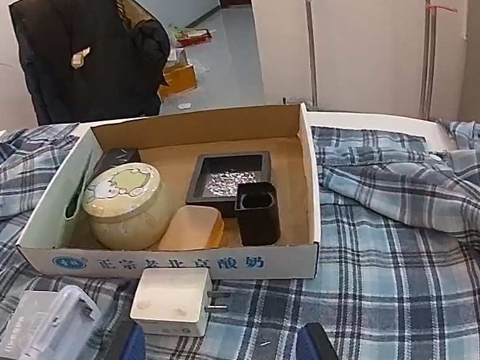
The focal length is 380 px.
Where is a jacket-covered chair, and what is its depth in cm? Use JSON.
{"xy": [88, 46], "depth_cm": 132.8}
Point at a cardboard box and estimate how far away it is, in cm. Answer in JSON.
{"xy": [169, 262], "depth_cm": 26.7}
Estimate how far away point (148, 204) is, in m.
0.292
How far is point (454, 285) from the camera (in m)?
0.238
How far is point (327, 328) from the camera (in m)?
0.238
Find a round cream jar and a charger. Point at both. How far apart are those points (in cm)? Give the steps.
Round cream jar: pixel (125, 205), depth ≈ 28.6 cm
Charger: pixel (171, 308), depth ≈ 24.6 cm
Gap across the image ≈ 8.0 cm
Depth gap = 28.6 - 24.6 = 4.0 cm
Total distance = √(gap across the image² + depth gap²) = √(8.0² + 4.0²) = 8.9 cm
